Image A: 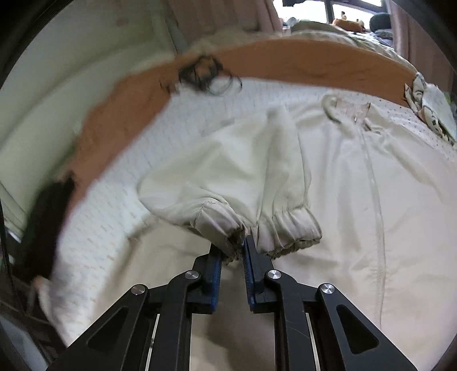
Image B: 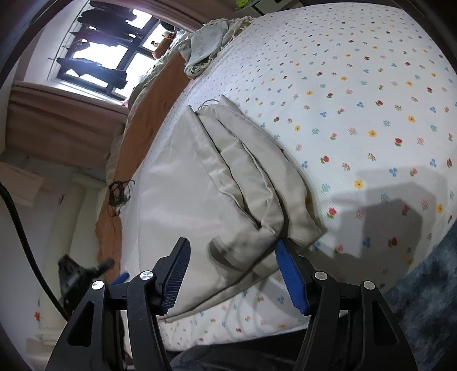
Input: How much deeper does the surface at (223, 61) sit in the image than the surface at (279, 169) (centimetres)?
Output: 24.4 centimetres
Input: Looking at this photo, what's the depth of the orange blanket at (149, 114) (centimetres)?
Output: 79.4 centimetres
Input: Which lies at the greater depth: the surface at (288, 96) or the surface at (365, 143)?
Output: the surface at (288, 96)
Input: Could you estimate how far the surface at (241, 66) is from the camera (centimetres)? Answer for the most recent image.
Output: 28.9 centimetres
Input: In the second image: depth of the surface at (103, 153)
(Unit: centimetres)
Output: 148.6 centimetres
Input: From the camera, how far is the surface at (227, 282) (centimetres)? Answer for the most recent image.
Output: 15.1 centimetres
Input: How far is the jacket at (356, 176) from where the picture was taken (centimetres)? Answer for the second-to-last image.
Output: 21.7 centimetres
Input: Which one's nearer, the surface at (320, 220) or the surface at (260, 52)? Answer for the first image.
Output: the surface at (320, 220)
